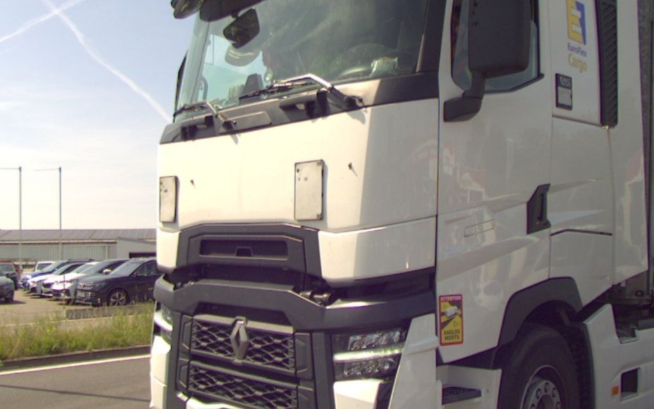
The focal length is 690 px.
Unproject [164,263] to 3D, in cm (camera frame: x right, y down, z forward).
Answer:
(-112, 39, 464)

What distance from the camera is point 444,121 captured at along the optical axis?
140 inches

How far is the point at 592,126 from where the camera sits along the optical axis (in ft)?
15.4

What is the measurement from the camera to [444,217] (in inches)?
139

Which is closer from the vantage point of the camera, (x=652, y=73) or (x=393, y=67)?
(x=393, y=67)

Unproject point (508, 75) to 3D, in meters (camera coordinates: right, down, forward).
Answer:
(1.08, -0.75, 4.38)

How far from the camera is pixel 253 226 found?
159 inches

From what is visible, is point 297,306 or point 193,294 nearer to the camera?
point 297,306

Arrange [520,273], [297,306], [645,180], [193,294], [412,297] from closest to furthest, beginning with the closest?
[412,297] → [297,306] → [520,273] → [193,294] → [645,180]

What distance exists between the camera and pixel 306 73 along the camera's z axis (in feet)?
12.4

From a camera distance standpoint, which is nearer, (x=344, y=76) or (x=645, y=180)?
(x=344, y=76)

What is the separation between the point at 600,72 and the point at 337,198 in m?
2.22

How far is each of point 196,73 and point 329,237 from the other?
6.69ft

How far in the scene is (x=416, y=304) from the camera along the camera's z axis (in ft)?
11.2

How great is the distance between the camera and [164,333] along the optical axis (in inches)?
188

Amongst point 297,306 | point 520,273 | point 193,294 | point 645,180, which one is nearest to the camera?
point 297,306

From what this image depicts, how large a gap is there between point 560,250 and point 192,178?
2.31 meters

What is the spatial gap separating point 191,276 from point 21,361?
4363 mm

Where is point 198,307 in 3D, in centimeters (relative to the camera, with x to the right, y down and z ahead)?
(-85, 65, 447)

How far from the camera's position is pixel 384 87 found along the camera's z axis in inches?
137

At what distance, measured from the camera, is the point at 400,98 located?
346 centimetres

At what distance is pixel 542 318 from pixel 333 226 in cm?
196

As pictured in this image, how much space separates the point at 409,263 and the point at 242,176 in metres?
1.20
